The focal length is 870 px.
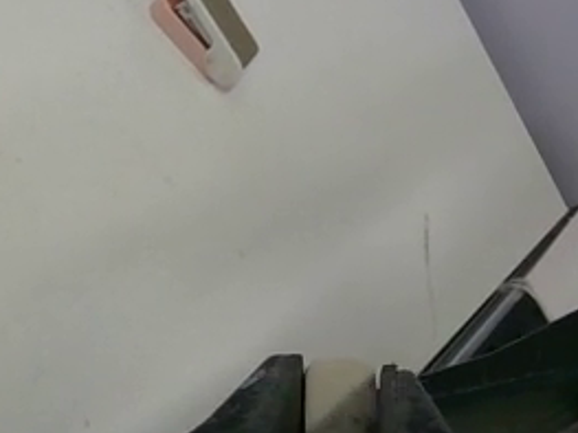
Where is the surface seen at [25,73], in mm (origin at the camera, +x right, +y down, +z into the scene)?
(-135, -73, 468)

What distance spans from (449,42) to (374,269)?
0.269m

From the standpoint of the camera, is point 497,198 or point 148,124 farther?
point 497,198

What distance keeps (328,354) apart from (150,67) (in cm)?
20.5

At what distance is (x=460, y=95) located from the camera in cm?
75.6

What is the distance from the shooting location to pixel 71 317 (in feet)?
1.428

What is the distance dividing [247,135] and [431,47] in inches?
10.09

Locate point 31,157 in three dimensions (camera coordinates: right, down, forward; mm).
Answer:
(-129, -29, 453)

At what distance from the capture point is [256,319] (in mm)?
513

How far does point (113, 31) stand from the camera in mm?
517

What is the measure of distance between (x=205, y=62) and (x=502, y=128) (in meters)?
0.344

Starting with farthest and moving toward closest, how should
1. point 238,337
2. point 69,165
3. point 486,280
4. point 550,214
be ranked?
1. point 550,214
2. point 486,280
3. point 238,337
4. point 69,165

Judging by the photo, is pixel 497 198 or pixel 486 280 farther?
pixel 497 198

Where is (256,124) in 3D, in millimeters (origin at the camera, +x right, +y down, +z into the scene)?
(-20, -59, 570)

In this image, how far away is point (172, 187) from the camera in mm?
506

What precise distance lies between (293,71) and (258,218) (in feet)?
0.417

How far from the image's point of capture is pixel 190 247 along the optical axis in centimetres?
49.9

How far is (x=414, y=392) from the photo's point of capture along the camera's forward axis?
12.2cm

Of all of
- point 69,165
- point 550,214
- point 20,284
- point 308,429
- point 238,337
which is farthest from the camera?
point 550,214

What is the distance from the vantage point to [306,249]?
0.561 meters

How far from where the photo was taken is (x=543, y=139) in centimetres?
84.7

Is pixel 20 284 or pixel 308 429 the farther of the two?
pixel 20 284

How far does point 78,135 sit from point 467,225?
34.0cm
